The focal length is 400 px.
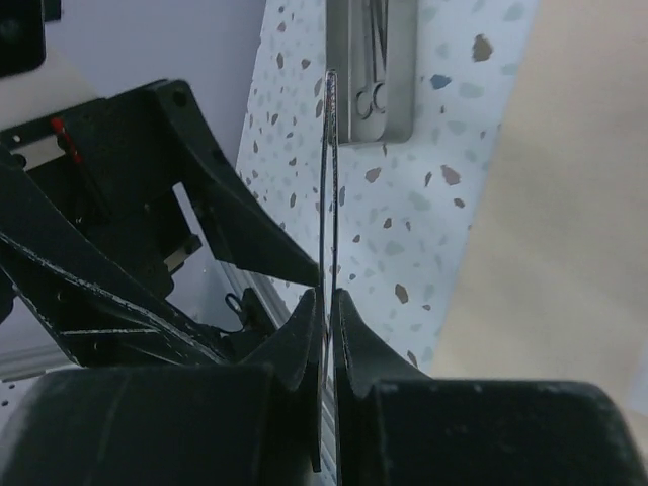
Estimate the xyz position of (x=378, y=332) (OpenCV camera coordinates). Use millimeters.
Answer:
(45, 82, 392)

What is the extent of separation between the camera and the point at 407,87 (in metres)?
0.320

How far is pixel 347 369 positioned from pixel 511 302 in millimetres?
229

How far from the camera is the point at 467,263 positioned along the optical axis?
297mm

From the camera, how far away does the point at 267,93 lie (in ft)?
1.737

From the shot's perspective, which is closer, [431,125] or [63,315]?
[63,315]

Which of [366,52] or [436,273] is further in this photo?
[366,52]

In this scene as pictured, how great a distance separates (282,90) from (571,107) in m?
0.356

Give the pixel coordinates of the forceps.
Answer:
(335,172)

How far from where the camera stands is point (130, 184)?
18.8cm

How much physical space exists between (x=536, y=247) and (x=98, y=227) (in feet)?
0.809

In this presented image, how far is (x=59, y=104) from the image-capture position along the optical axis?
17.2 cm

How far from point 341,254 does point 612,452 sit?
0.400 metres

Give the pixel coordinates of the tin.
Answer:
(373, 71)

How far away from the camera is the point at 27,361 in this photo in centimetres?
65.1

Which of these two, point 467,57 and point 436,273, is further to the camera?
point 436,273

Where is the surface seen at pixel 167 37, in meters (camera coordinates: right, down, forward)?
(-0.217, -0.279, 0.520)

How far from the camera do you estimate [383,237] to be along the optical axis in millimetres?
373

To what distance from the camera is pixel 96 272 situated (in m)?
0.146
